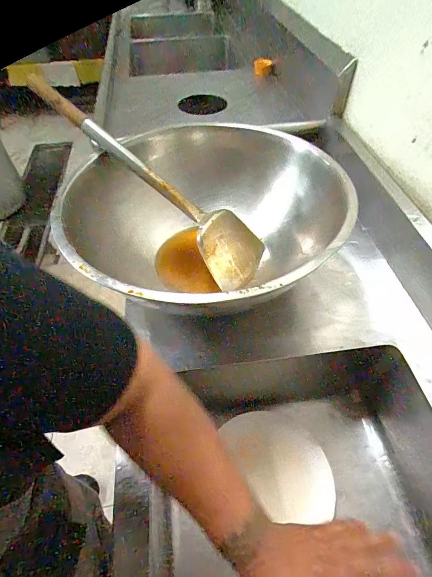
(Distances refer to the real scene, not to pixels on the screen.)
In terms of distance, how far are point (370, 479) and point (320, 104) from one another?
916 mm

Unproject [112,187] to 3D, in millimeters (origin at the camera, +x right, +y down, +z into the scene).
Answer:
(-230, -223, 727)

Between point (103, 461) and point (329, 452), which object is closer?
point (329, 452)

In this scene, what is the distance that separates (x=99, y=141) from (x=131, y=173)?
79mm

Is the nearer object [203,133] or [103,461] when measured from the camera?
[203,133]

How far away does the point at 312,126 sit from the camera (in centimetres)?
94.6

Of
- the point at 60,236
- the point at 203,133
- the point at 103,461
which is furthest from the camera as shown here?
the point at 103,461

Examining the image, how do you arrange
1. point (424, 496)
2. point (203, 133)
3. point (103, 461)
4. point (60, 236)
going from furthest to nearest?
1. point (103, 461)
2. point (203, 133)
3. point (424, 496)
4. point (60, 236)

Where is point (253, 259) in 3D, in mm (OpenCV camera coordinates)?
(82, -62, 712)

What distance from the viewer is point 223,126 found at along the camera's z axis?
752mm

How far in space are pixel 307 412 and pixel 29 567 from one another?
21.26 inches

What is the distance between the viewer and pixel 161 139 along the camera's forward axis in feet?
2.426

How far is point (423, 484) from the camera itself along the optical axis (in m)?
0.630

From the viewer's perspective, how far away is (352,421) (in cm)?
70.9

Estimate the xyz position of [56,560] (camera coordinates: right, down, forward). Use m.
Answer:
(-0.172, 0.293, 0.354)

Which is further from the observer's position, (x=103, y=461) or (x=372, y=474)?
(x=103, y=461)

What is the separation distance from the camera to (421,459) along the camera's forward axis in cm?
64.8

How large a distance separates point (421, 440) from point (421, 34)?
2.714 ft

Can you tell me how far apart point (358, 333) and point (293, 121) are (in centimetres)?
61.2

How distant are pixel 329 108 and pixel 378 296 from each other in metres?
0.570

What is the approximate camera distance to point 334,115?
95.3cm

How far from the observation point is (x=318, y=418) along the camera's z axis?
27.87 inches

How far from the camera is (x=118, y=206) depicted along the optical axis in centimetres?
78.2
